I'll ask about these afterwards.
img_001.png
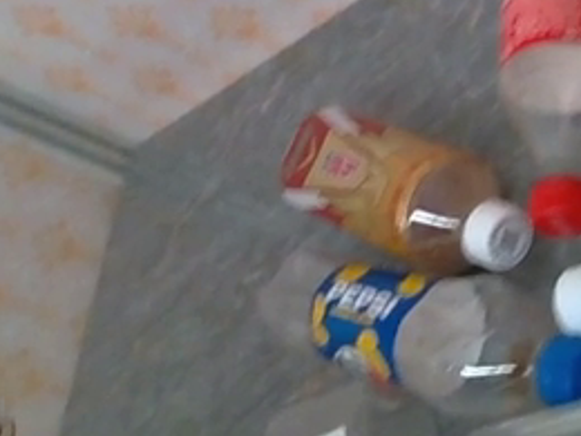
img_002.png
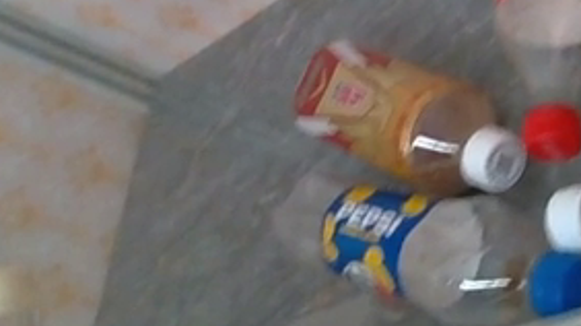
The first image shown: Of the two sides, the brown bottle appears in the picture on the right.
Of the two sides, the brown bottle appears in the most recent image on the right.
